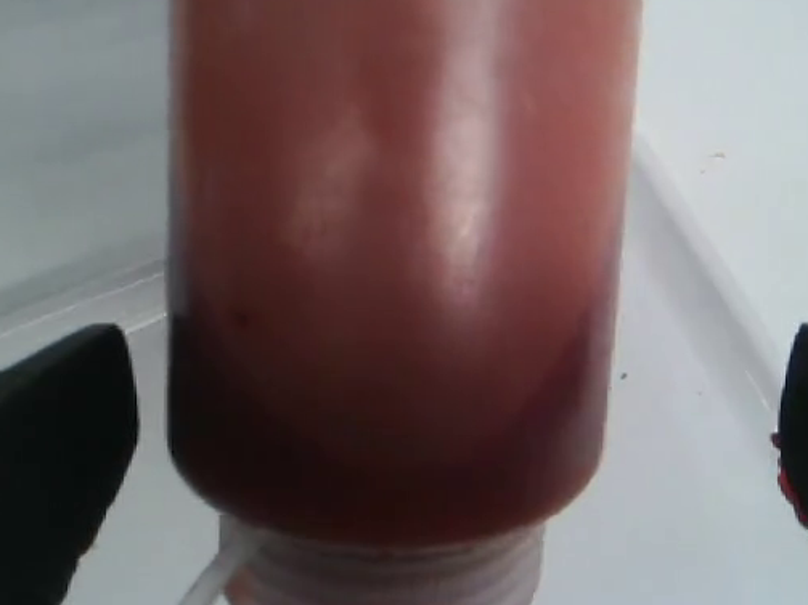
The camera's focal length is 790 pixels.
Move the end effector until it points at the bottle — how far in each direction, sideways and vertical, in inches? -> left: 0.2, up: 2.4
